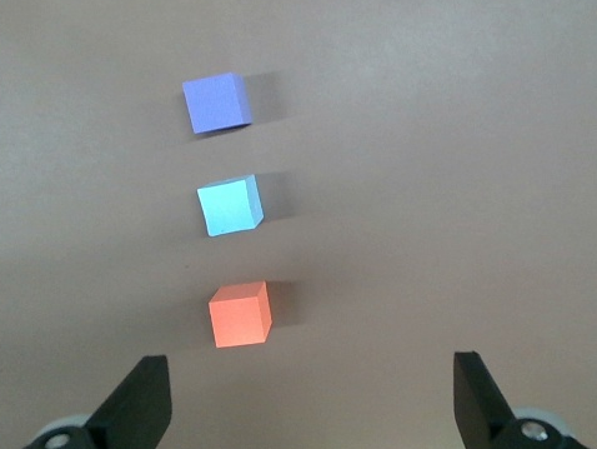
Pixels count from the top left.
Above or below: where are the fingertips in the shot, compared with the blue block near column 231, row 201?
The fingertips appear below the blue block near column 231, row 201 in the shot.
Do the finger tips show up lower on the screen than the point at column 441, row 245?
Yes.
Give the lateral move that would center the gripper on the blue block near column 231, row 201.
About 11.8 cm left.
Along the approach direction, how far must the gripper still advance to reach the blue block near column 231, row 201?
41.2 cm or so.
